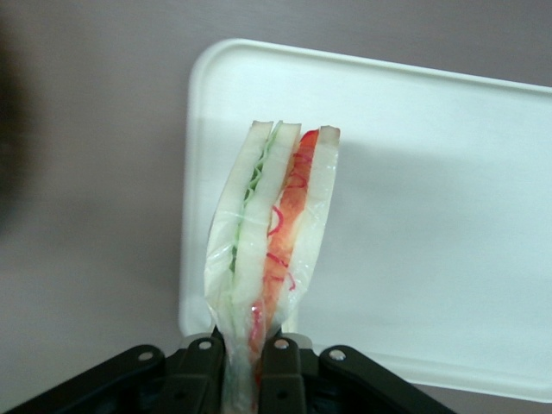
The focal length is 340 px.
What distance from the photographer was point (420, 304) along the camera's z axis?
0.289 m

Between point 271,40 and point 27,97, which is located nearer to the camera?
point 271,40

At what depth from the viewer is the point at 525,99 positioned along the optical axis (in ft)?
0.739

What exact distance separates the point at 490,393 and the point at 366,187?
0.245 meters

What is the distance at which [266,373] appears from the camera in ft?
0.316

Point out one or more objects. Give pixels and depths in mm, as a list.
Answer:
- sandwich [276,234]: 130 mm
- tray [431,216]: 259 mm

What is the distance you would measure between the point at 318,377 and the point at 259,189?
73mm

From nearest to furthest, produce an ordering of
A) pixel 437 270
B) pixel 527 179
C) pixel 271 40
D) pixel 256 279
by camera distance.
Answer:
pixel 256 279
pixel 271 40
pixel 527 179
pixel 437 270

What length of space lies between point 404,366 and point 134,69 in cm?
34.1

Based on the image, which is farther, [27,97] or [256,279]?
[27,97]

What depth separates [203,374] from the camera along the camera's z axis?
95 millimetres

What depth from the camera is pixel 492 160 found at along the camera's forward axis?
0.241 metres

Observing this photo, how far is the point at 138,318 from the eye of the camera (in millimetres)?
313

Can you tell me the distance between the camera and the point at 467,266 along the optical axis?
0.894ft

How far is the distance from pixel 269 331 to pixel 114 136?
0.665 feet

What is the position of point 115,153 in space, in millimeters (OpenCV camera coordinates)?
(-126, -45, 258)

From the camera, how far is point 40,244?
0.953 feet

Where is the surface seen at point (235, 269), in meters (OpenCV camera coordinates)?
(-0.016, 0.022, 0.125)
